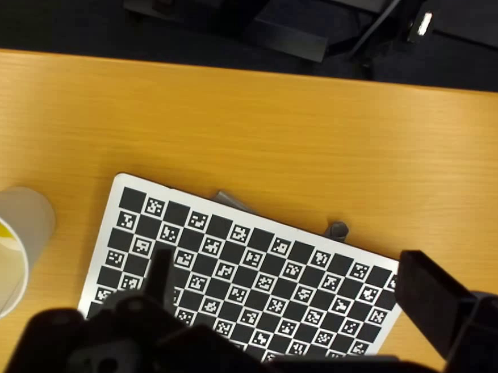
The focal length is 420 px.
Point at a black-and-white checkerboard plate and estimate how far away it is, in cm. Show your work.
Pixel: (288, 290)
Edges: (96, 242), (392, 325)
Apparent size = sqrt((392 - 96)^2 + (325 - 242)^2) = 307 px
Real size ≈ 29.7 cm
Distance from the camera = focal length * real size / apparent size = 420 * 29.7 / 307 = 40.6 cm
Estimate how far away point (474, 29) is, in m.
1.05
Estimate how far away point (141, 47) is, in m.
1.05
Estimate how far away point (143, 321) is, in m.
0.11
